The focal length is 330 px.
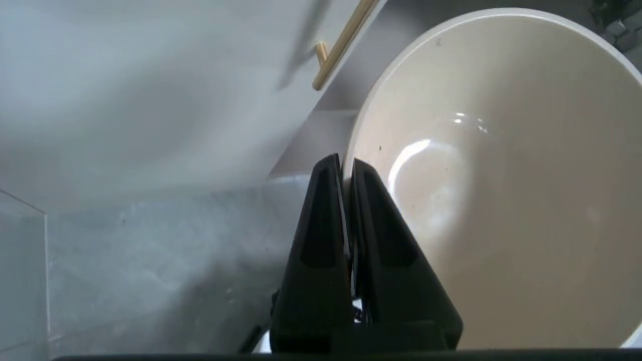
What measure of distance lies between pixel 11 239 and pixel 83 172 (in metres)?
0.22

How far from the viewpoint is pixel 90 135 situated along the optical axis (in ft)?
1.13

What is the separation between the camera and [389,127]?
148 mm

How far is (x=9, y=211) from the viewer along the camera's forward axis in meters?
0.51

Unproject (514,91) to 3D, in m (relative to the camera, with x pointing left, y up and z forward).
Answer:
(-0.093, 0.044, 0.155)

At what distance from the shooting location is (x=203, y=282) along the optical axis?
0.73 m

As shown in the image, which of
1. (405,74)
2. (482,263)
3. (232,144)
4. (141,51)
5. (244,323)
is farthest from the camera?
(244,323)

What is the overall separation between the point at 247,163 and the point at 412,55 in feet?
1.57

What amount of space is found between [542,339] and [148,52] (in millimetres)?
298

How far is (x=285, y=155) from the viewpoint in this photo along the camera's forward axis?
0.74m

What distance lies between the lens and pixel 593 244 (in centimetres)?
15.0

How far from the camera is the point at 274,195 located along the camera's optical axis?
84.7 centimetres

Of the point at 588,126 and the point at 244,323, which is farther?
the point at 244,323

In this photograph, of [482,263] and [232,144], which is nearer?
[482,263]

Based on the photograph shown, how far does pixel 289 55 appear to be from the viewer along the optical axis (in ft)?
0.96

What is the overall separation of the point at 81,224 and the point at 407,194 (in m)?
0.74

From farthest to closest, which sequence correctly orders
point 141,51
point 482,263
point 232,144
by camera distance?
point 232,144, point 141,51, point 482,263

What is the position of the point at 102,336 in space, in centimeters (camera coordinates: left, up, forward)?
(42.6, -30.2, 63.3)

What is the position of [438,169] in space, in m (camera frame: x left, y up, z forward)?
(-0.063, 0.007, 0.171)

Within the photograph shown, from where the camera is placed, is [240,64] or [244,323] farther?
[244,323]

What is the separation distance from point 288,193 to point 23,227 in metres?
0.53

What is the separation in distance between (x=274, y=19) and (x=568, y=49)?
186 mm

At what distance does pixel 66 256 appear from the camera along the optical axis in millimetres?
647
